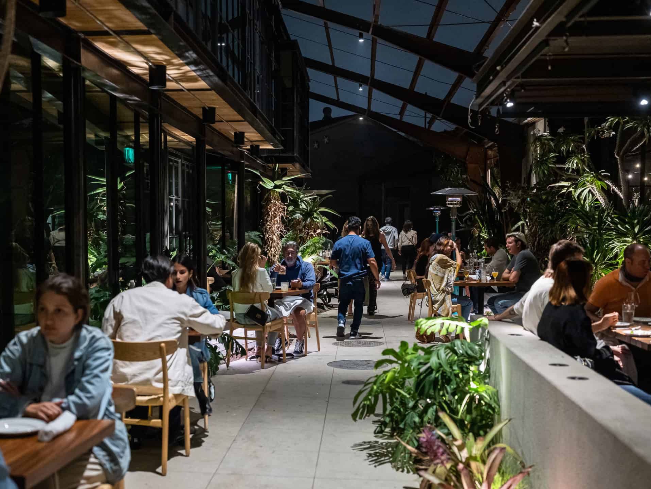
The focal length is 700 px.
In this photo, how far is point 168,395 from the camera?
4462mm

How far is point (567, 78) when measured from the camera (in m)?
5.95

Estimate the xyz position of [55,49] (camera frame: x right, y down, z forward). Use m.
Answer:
(-1.81, -1.31, 4.59)

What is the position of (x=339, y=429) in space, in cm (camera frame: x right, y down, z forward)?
(10, 144, 544)

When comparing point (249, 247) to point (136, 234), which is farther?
point (249, 247)

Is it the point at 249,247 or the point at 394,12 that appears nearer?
the point at 249,247

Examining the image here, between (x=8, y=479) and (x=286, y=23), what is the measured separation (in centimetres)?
1621

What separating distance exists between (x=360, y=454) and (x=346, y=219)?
2192 centimetres

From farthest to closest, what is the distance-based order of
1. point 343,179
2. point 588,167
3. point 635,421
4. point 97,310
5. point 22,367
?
point 343,179 → point 588,167 → point 97,310 → point 22,367 → point 635,421

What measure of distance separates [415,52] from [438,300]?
15.2 feet

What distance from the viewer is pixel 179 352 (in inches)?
184

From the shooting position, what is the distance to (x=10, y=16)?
2453 mm

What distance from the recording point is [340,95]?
73.5 feet

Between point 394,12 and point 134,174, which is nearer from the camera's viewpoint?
point 134,174

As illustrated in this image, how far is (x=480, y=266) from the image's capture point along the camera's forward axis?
9.86 metres

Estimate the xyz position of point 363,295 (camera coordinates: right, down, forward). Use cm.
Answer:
(52, 70, 967)

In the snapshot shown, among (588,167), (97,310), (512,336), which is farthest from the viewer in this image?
(588,167)

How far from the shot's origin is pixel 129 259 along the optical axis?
679cm

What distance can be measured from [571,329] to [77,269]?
10.9ft

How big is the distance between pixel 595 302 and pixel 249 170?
29.6 ft

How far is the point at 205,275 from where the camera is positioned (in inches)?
379

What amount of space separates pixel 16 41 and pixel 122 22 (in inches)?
29.5

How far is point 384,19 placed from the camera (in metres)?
12.6
